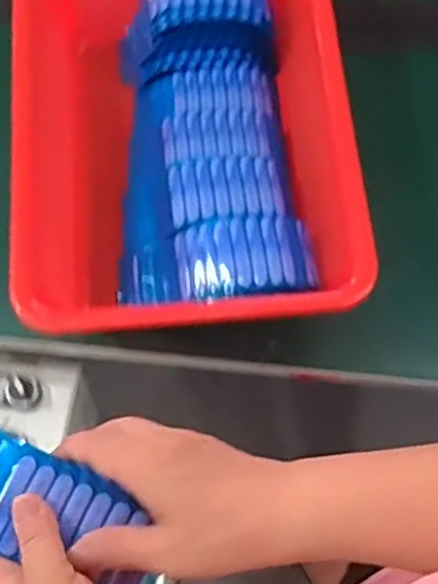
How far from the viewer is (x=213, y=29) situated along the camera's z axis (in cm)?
63.9

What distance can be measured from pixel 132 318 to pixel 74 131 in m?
0.21

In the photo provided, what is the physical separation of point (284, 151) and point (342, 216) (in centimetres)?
11.8

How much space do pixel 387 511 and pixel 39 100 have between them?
43.4cm

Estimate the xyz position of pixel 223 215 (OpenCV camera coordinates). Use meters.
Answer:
(0.004, -0.059, 0.570)

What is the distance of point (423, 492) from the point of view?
33.4 cm

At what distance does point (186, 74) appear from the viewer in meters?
0.66

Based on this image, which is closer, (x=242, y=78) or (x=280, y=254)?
(x=280, y=254)

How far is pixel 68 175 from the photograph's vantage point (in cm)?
61.7

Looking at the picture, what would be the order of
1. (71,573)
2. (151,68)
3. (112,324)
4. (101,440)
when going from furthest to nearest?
(151,68) → (112,324) → (101,440) → (71,573)

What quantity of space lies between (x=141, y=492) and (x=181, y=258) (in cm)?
22.1

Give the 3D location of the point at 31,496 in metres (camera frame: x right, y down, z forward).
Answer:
(-0.102, 0.112, 0.394)

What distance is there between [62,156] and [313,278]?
0.770 feet

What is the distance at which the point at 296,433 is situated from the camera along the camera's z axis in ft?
3.99

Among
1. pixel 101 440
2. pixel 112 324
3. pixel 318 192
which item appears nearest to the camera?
pixel 101 440

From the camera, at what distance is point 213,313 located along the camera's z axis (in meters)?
0.53

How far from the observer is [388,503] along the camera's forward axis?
1.104 feet

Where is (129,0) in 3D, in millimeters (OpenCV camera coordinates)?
(-83, -271, 692)

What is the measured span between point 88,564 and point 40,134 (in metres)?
0.35

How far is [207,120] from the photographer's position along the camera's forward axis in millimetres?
627

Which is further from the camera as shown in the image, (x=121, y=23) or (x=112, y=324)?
(x=121, y=23)

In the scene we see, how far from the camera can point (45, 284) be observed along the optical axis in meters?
0.53

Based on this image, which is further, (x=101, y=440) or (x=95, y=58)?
(x=95, y=58)
